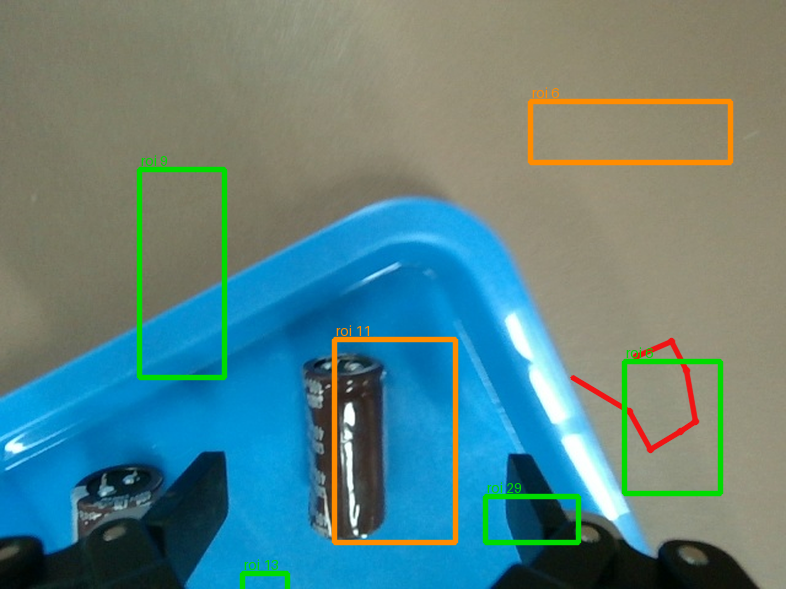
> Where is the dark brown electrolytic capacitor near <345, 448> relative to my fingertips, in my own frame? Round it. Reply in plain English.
1 centimeter left, 1 centimeter up and 0 centimeters forward to reach the dark brown electrolytic capacitor near <345, 448>.
